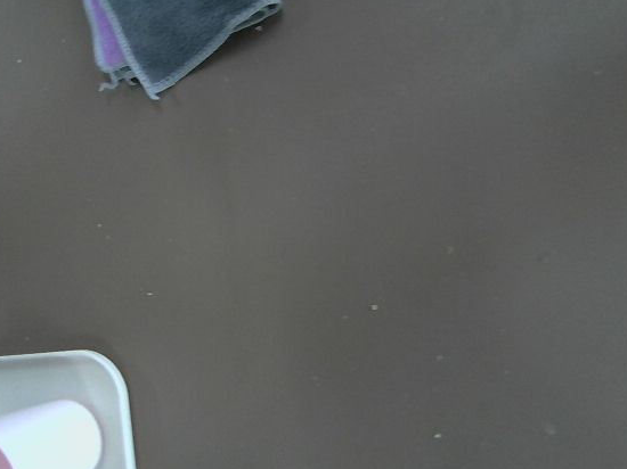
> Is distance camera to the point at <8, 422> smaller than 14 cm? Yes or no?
no
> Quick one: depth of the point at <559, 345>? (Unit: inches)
around 11.4 in
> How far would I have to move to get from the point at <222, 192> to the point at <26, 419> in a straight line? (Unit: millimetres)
around 180 mm
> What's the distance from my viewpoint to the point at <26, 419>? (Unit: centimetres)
around 31.1 cm
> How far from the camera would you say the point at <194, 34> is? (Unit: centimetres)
around 32.4 cm
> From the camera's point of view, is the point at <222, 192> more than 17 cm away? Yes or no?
yes
